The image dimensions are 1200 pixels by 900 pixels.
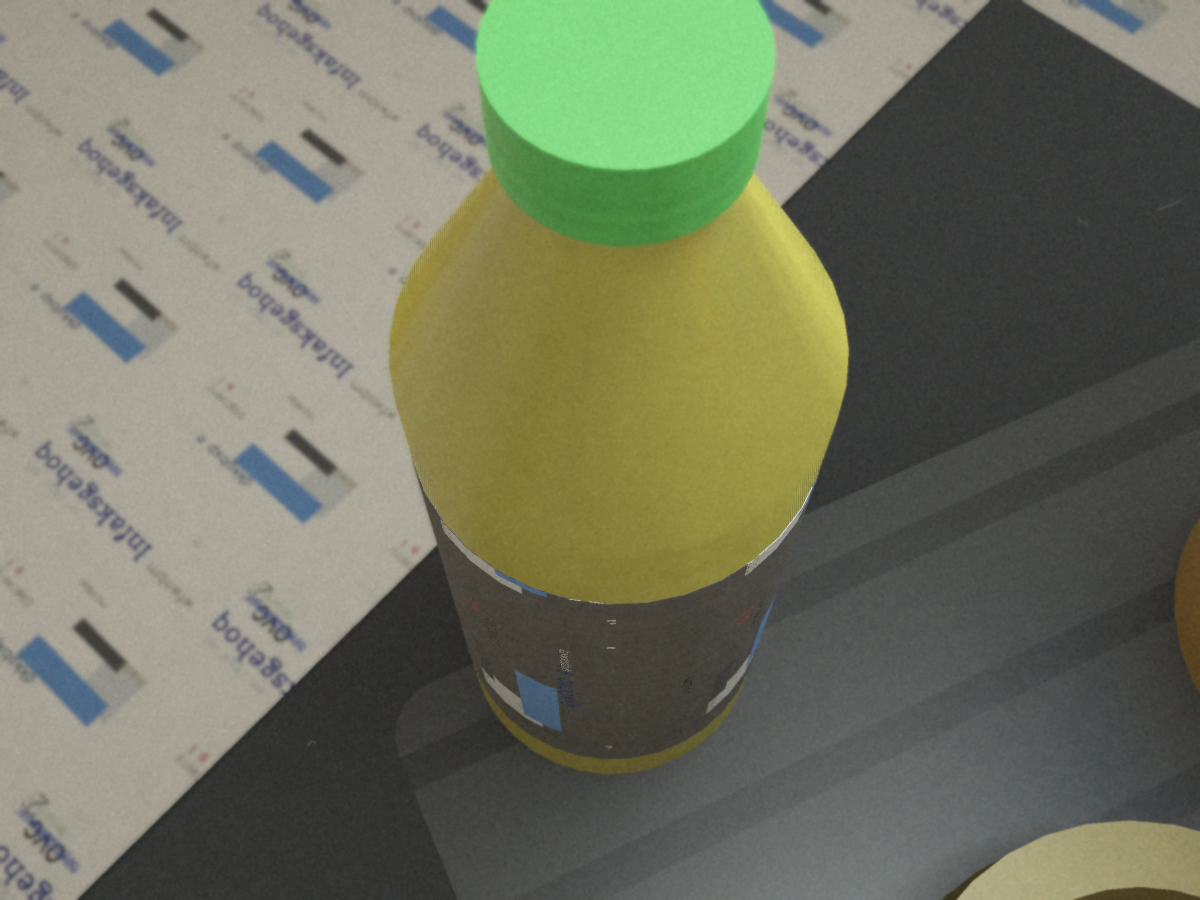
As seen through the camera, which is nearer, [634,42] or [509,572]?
[634,42]

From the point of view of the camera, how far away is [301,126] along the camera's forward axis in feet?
4.728

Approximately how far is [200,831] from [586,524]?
163mm

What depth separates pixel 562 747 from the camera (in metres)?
0.278

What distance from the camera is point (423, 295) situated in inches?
6.90

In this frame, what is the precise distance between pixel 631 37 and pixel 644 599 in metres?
0.083

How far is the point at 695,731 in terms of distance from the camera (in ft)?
0.918

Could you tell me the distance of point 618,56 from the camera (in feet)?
0.439

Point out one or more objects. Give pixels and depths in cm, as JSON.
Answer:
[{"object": "bottle", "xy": [618, 375], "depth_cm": 15.6}]

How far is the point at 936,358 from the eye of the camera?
1.113ft

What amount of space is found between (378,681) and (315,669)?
0.049ft

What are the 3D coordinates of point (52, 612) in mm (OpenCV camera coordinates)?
(-493, 146, 1206)

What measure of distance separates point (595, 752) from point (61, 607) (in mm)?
1054

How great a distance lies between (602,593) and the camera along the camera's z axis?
0.613 ft

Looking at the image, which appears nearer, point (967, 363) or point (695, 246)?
point (695, 246)

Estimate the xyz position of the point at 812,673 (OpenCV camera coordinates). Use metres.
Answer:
(0.048, 0.051, 0.304)

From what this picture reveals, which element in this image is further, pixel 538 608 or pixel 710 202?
pixel 538 608

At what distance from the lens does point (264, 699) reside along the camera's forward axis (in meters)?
1.171
